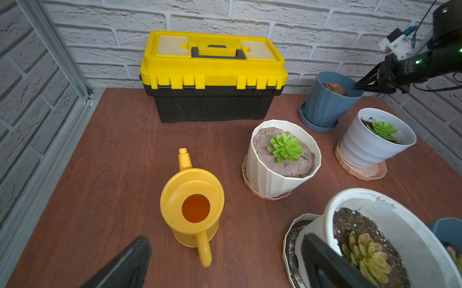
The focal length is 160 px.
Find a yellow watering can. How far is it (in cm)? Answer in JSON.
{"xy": [179, 189], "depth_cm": 24.8}
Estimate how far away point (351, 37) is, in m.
0.557
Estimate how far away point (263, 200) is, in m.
0.377
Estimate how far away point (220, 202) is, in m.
0.247
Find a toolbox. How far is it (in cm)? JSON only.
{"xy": [212, 99], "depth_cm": 43.9}
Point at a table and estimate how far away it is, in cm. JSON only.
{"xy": [112, 150], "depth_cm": 41.2}
